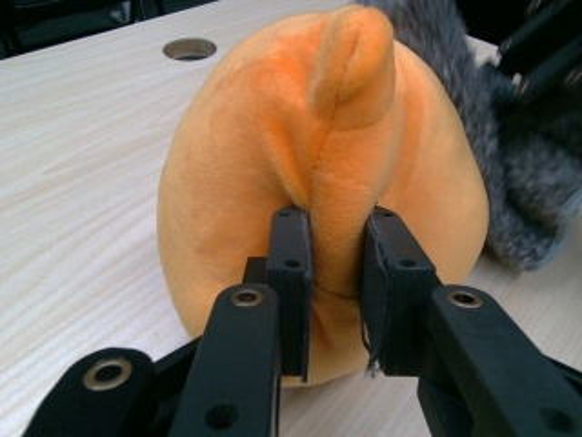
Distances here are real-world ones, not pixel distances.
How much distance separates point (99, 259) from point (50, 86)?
0.194m

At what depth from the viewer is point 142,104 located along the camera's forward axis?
303 millimetres

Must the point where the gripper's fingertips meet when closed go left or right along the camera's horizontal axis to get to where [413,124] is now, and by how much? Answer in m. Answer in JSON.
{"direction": "right", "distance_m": 0.026}

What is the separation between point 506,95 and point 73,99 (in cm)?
29.7

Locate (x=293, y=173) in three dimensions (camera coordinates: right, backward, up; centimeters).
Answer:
(0.1, -9.9, 1.1)

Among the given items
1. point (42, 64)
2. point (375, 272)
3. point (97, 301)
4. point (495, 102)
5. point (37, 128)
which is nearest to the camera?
point (375, 272)

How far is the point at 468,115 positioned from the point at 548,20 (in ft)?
0.199

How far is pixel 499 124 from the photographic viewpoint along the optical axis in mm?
163

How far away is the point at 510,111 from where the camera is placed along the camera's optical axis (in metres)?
0.161

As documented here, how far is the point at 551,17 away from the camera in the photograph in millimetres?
164

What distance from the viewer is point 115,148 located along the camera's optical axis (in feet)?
0.874

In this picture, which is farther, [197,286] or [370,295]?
[197,286]

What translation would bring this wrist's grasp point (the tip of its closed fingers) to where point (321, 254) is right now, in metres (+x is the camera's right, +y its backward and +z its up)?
(-0.004, 0.015, -0.001)

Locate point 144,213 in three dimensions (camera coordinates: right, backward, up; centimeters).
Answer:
(-8.3, -22.7, 0.3)

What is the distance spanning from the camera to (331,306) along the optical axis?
10.4 centimetres

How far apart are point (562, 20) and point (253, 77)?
0.149m

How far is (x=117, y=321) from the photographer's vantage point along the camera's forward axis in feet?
0.594

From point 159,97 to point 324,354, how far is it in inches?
10.46

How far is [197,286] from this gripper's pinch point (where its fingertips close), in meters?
0.042

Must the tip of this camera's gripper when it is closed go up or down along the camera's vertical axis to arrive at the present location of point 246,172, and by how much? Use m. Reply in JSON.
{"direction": "up", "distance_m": 0.019}

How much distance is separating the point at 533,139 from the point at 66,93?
321 mm

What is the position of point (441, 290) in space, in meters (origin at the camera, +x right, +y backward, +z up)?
(0.028, -0.073, -0.013)

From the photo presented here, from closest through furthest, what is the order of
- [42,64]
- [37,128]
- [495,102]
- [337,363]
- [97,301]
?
[337,363] < [495,102] < [97,301] < [37,128] < [42,64]

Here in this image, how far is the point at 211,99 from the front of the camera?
10.6 centimetres

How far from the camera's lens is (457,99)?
0.150 metres

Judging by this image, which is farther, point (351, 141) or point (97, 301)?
point (97, 301)

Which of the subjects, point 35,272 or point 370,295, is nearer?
point 370,295
